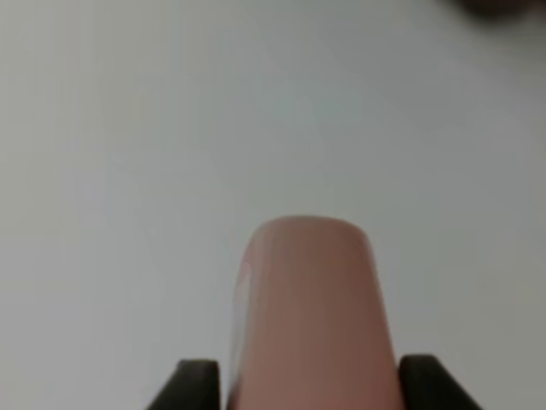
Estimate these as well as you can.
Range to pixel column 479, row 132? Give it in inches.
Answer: around 13.9 in
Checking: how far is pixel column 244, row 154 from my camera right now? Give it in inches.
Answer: around 13.6 in
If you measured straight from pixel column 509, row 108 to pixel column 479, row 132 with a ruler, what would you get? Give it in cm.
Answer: around 1.9 cm
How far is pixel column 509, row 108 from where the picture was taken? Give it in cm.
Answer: around 35.4 cm
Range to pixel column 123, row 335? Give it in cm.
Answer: around 33.3 cm
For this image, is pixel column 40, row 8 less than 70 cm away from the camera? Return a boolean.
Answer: true
